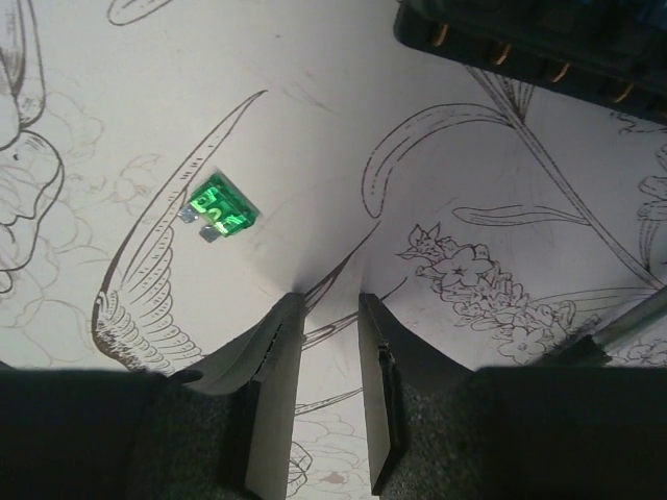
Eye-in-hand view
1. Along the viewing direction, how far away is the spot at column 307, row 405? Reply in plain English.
From the lens, the spot at column 307, row 405 is about 19 centimeters away.
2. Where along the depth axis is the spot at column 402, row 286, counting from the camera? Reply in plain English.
As far as I can tell, the spot at column 402, row 286 is 15 centimeters from the camera.
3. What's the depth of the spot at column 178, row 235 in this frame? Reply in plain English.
In camera coordinates, the spot at column 178, row 235 has a depth of 14 centimeters.
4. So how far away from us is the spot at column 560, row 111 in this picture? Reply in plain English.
The distance between the lens and the spot at column 560, row 111 is 11 centimeters.
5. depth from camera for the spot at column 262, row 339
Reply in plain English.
The camera is separated from the spot at column 262, row 339 by 10 centimeters.
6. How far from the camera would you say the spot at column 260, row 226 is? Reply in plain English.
From the lens, the spot at column 260, row 226 is about 13 centimeters away.
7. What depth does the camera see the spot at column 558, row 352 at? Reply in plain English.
Along the camera's viewing axis, the spot at column 558, row 352 is 17 centimeters out.
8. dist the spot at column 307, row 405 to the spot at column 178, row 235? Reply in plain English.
The 3D distance between the spot at column 307, row 405 and the spot at column 178, row 235 comes to 10 centimeters.
